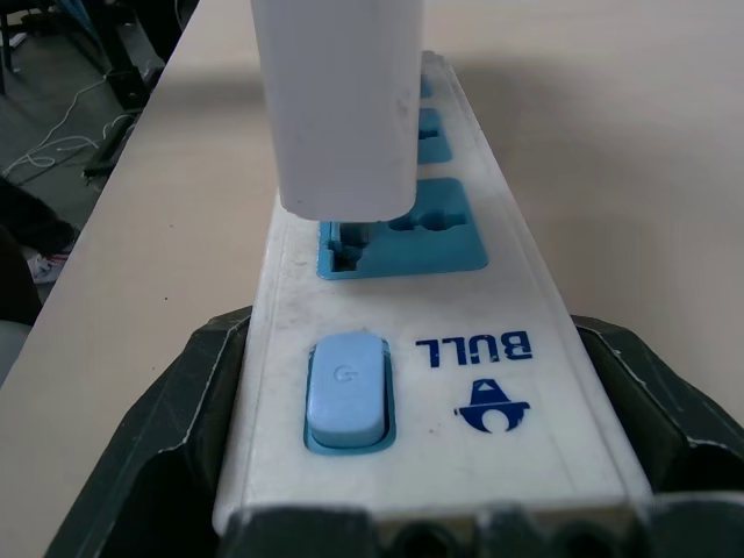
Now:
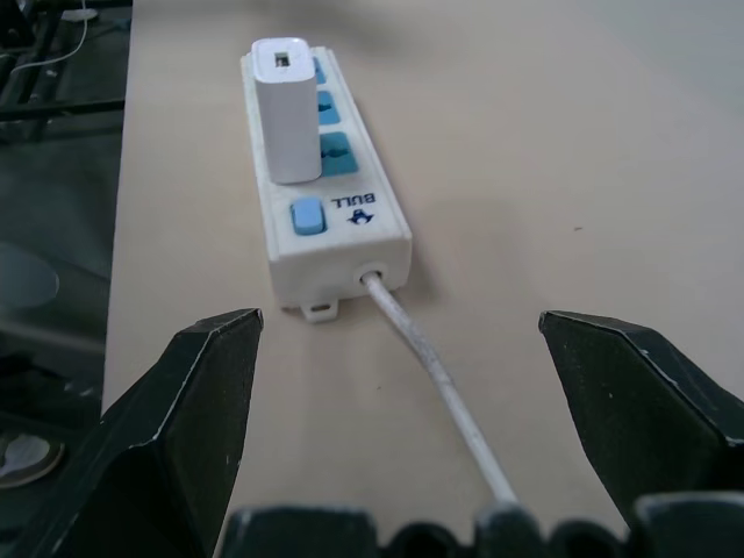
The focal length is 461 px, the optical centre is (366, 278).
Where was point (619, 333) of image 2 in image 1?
on the gripper
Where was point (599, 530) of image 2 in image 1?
on the gripper
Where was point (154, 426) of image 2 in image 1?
on the gripper
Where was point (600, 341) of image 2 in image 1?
on the gripper
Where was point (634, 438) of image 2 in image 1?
on the gripper
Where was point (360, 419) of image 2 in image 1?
out of view
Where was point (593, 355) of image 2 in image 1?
on the gripper
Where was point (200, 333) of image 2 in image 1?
on the gripper
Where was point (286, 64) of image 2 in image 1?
moved
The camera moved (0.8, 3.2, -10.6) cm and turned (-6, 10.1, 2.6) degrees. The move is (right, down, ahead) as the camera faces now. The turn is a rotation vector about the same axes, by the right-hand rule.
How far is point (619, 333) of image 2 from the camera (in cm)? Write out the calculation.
Match in image 1: it moves with the camera, so can't triangulate
Depth by eye ≈ 7.5 cm
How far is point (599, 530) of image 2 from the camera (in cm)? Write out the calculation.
Match in image 1: it moves with the camera, so can't triangulate
Depth by eye ≈ 5.0 cm
